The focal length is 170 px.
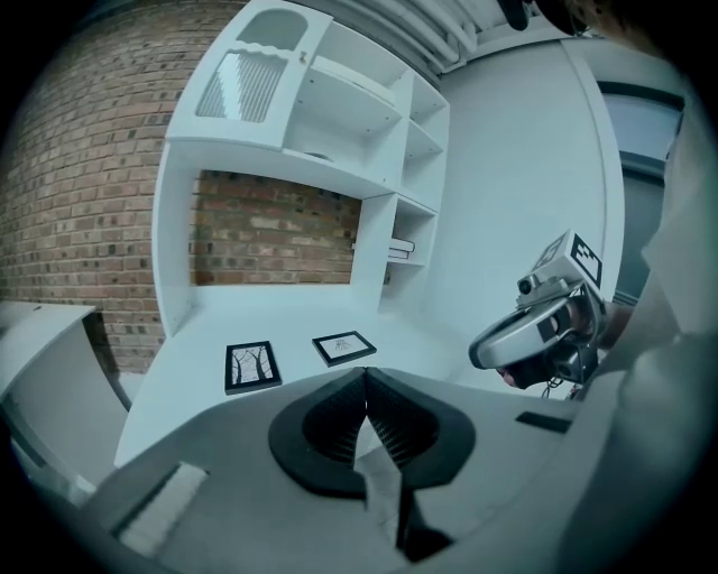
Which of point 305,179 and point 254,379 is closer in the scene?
point 254,379

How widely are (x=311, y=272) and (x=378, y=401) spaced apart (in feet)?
2.562

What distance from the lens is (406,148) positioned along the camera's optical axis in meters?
0.719

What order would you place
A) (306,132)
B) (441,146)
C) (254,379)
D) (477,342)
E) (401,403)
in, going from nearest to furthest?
(401,403) < (477,342) < (254,379) < (306,132) < (441,146)

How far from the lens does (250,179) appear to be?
21.57 inches

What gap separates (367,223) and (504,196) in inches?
24.76

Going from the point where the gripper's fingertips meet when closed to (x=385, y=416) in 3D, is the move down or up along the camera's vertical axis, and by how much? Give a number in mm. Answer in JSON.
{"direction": "down", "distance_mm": 20}

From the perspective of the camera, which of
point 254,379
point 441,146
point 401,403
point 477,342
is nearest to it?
point 401,403

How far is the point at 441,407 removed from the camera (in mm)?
54

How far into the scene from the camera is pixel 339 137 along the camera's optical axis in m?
0.616

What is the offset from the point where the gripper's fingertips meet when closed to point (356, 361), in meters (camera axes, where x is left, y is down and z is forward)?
(0.024, 0.148, 0.313)

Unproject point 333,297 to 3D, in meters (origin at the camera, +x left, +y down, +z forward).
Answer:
(0.137, 0.061, 0.809)

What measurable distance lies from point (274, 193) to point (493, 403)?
2.720 ft

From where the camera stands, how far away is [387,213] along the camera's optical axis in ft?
2.063

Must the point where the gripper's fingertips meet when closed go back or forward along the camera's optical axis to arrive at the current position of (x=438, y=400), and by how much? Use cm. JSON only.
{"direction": "back", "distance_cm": 5.1}

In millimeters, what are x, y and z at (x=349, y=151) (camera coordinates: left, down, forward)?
(58, -612, 662)

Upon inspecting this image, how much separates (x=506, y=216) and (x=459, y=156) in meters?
0.388

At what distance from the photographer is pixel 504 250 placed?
0.589 metres

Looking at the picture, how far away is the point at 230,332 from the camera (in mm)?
422

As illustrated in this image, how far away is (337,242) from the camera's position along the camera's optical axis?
2.767 ft

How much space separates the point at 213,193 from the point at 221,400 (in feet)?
2.308

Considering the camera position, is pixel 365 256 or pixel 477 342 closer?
pixel 477 342

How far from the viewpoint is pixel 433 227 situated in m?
0.758

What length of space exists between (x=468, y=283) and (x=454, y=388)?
2.535 ft

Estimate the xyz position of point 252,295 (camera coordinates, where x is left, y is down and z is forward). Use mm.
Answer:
(438, 42, 614)

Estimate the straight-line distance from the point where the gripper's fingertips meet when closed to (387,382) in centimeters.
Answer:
2.3

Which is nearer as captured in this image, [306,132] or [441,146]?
[306,132]
